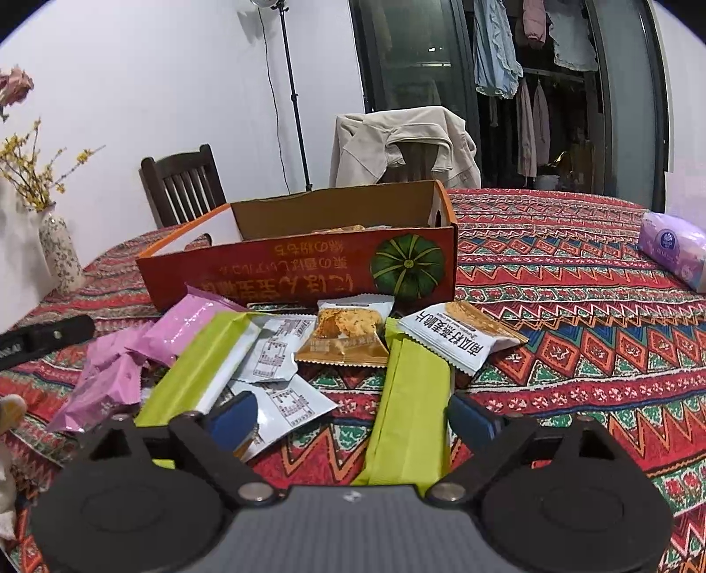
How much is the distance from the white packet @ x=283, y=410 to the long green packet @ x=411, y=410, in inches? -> A straight line from the white packet @ x=283, y=410 to the long green packet @ x=411, y=410 would be 3.0 in long.
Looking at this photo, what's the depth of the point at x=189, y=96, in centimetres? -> The range from the camera to the point at x=189, y=96 is 94.5 cm.
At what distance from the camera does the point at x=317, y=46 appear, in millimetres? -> From the viewpoint of this photo, the point at x=317, y=46 is 1391 mm away.
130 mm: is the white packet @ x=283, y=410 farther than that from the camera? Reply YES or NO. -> YES
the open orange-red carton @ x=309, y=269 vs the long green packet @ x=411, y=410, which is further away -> Comparing the open orange-red carton @ x=309, y=269 with the long green packet @ x=411, y=410, the object at greater depth is the open orange-red carton.
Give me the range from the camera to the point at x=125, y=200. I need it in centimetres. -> The depth of the point at x=125, y=200 is 74.2 cm.
